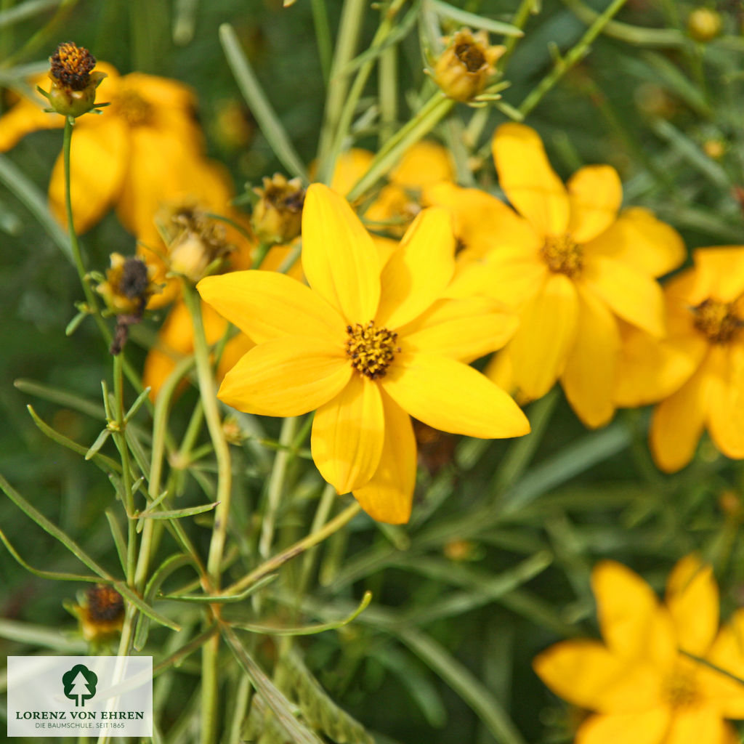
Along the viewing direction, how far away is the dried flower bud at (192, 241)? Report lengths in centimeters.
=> Close to 17.3 cm.
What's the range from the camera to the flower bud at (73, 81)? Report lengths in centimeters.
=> Maybe 16.0 cm.
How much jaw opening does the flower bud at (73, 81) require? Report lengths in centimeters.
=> I'd estimate 0.7 cm.
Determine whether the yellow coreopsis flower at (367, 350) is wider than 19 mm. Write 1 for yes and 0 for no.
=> 1
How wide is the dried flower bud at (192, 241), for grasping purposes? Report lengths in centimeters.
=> That'd be about 0.9 cm.
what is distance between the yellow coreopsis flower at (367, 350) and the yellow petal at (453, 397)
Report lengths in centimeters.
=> About 1.4 cm, straight-line.
